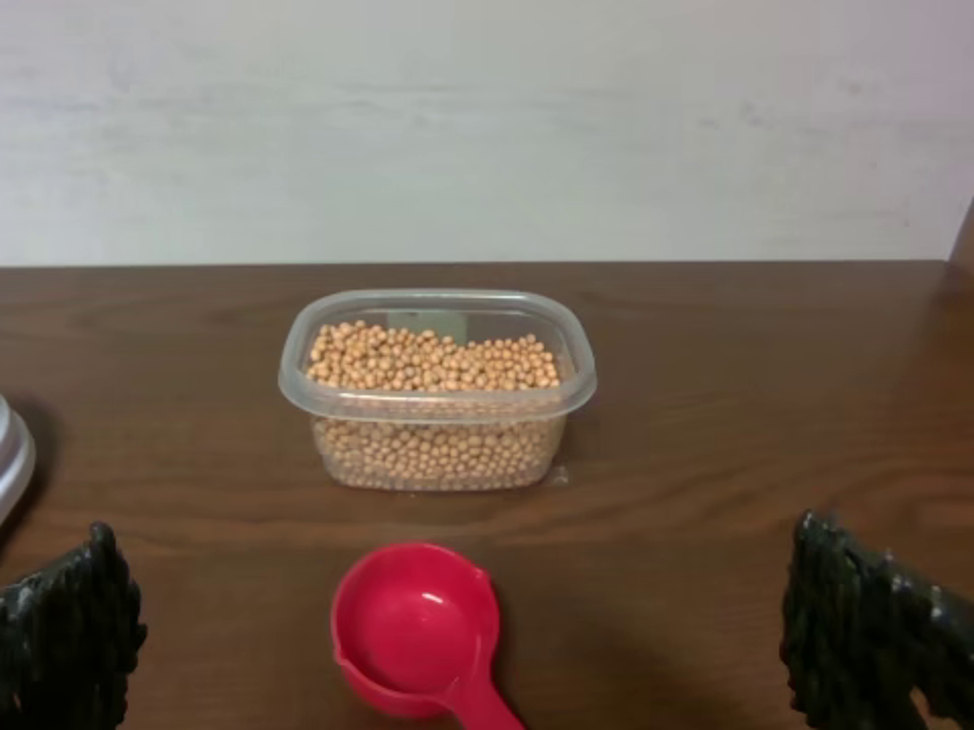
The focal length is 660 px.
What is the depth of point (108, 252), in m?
0.592
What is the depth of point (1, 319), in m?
0.518
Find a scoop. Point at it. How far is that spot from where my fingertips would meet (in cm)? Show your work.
Where the fingertips would meet: at (446, 603), depth ≈ 9.5 cm
Scoop: at (416, 609), depth ≈ 27.0 cm
Ahead = object depth − fingertip depth = 27.0 − 9.5 = 17.5 cm
Right of the fingertips ≈ -1.3 cm
Down from the fingertips ≈ 6.7 cm
Straight-line distance = √(ahead² + right² + down²) = √(17.5² + (-1.3)² + 6.7²) = 18.8 cm
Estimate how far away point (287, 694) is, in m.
0.253
